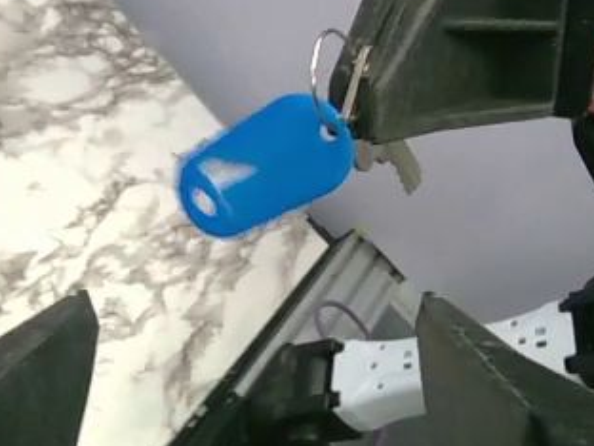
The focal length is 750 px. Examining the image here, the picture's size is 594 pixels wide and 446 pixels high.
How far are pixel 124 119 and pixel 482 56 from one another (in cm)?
65.9

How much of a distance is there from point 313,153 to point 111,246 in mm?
604

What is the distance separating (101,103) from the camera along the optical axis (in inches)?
31.35

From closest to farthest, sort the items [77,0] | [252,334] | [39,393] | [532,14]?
[39,393]
[532,14]
[252,334]
[77,0]

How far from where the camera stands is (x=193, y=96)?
0.884 meters

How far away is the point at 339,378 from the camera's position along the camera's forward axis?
0.618 metres

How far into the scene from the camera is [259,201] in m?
0.159

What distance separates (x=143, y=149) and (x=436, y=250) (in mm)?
371

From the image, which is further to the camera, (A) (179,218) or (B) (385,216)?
(B) (385,216)

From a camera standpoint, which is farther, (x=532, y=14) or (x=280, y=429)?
(x=280, y=429)

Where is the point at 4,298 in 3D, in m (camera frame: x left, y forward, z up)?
(0.252, 0.638, -0.065)

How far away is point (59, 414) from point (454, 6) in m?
0.123

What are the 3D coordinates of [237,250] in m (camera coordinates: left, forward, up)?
(0.066, 0.821, -0.030)

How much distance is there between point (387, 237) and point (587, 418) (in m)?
0.855

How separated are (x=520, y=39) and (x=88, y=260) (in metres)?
0.569

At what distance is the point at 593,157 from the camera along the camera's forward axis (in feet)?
1.128

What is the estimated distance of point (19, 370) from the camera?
10.5cm

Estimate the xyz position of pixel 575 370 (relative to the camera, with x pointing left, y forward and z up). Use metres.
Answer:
(-0.190, 0.509, -0.101)

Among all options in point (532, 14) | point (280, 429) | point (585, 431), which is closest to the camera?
point (585, 431)

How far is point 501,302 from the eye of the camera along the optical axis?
35.91 inches

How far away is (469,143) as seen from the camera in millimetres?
814

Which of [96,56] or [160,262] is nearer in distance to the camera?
[160,262]

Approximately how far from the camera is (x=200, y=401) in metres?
0.711
